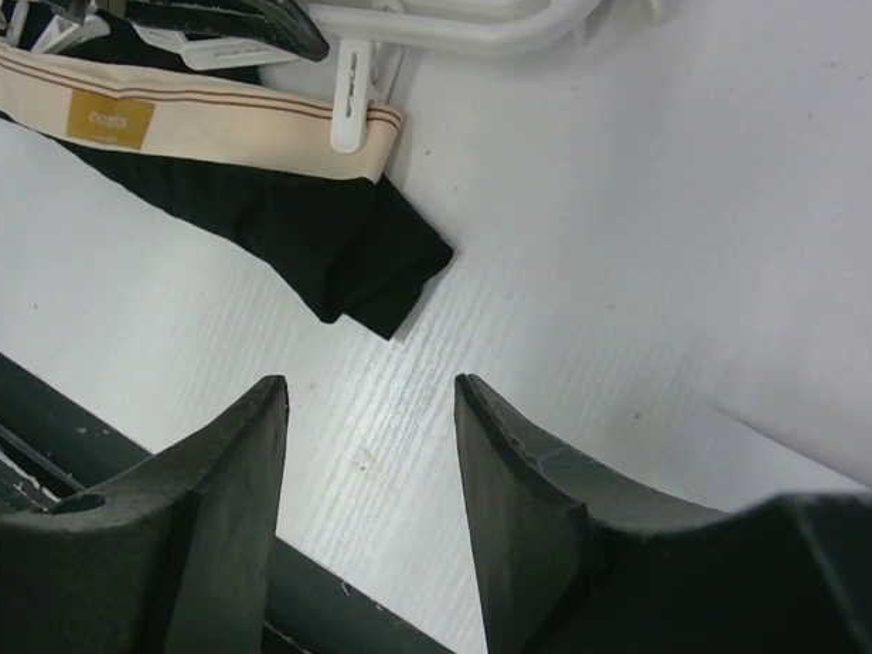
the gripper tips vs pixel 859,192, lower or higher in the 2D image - lower
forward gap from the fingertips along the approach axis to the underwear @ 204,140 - 152 mm
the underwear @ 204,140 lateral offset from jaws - left 75 mm
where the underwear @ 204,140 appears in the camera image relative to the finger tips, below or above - above
